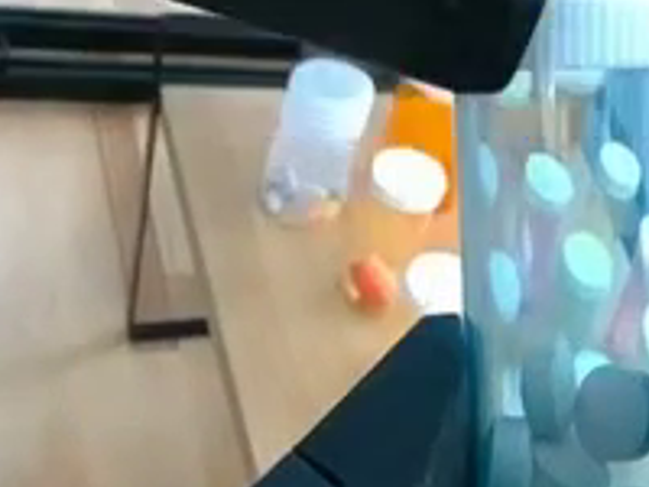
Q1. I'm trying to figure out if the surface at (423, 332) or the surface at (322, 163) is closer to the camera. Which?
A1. The surface at (423, 332).

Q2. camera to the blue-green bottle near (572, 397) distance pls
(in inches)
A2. 3.5in.

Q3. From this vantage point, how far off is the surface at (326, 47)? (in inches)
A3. 3.7in.

